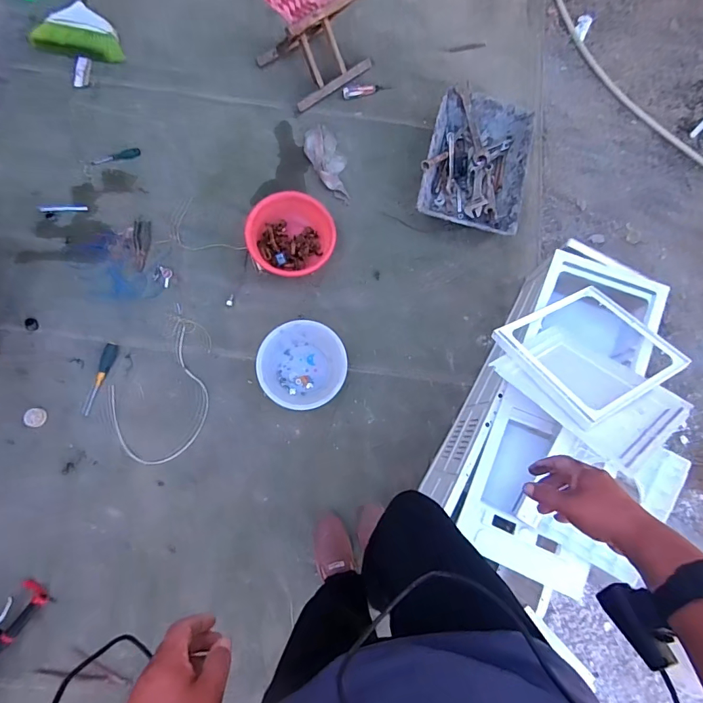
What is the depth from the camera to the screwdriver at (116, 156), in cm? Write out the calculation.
Opposite edges: (91, 163), (140, 151)
Real size across the line of sight ≈ 16.0 cm
Size in the image = √((140 - 91)² + (163 - 151)²) = 50 px
Focal length ≈ 430 px
Depth = focal length · real size / size in the image = 430 · 16.0 / 50 = 137.6 cm
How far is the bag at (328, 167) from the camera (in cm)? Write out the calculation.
Opposite edges: (311, 128), (347, 200)
Real size across the line of sight ≈ 26.1 cm
Size in the image = √((347 - 311)² + (200 - 128)²) = 80 px
Depth = focal length · real size / size in the image = 430 · 26.1 / 80 = 140.3 cm
